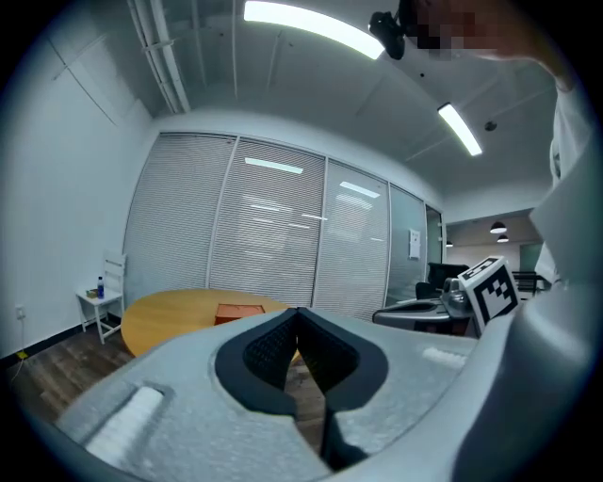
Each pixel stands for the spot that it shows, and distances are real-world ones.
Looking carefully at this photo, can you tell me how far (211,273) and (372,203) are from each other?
84.44 inches

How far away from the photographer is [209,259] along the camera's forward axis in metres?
1.233

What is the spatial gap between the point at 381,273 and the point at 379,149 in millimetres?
2035

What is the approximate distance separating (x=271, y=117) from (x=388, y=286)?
286.9cm

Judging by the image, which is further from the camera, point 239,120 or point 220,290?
point 239,120

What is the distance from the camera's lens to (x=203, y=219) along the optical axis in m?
1.252

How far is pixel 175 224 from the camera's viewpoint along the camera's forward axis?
1.160 meters

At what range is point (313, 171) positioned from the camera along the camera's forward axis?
5.319 feet

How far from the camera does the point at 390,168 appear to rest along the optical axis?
2044 millimetres

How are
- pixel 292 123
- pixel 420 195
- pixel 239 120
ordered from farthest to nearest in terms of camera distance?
pixel 420 195
pixel 292 123
pixel 239 120

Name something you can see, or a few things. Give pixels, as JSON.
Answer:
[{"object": "table", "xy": [169, 318]}]

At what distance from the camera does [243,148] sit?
140.2 centimetres

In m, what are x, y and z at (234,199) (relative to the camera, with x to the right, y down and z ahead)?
(-0.683, -0.410, 1.346)

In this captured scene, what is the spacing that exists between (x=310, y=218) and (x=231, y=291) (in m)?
1.097

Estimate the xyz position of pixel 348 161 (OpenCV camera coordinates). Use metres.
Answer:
(0.647, -1.069, 1.758)

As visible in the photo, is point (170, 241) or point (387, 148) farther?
point (387, 148)

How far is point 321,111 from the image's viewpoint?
172.9 centimetres

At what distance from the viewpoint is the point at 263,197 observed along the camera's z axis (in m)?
1.435
